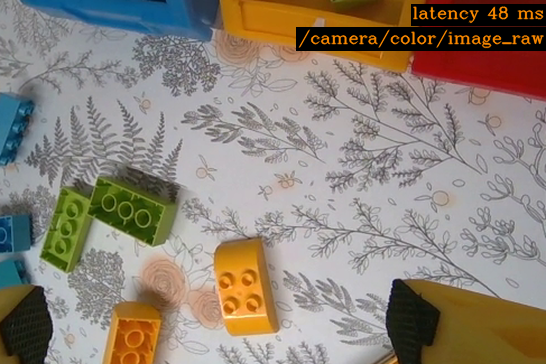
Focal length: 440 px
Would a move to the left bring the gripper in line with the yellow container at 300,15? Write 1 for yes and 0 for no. 0
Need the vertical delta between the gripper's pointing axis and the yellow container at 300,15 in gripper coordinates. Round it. 3 cm up.
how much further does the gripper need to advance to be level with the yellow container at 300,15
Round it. 20 cm.
